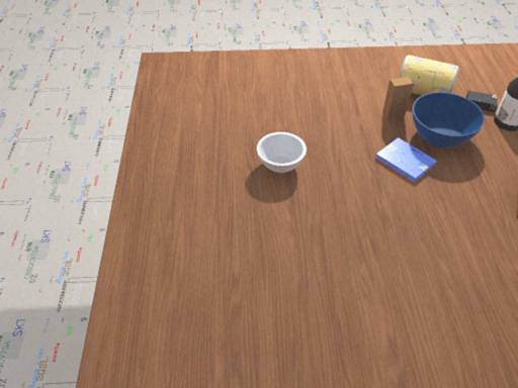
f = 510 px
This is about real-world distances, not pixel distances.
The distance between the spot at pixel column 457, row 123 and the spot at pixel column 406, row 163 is 16.7 centimetres.
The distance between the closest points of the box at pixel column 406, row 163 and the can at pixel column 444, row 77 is 14.6 centimetres.
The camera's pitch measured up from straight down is 42 degrees.
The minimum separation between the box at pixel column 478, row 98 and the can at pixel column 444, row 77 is 3.2 centimetres.
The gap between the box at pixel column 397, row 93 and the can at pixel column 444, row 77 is 4.4 centimetres.
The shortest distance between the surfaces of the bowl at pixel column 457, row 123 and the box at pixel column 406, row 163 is 2.5 centimetres.
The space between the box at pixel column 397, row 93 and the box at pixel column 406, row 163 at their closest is 6.7 centimetres.
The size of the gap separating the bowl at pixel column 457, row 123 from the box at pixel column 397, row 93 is 1.8 centimetres.
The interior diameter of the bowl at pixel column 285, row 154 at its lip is 7.9 centimetres.
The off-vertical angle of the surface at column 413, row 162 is 90 degrees.
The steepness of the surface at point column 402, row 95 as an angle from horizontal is 90 degrees.
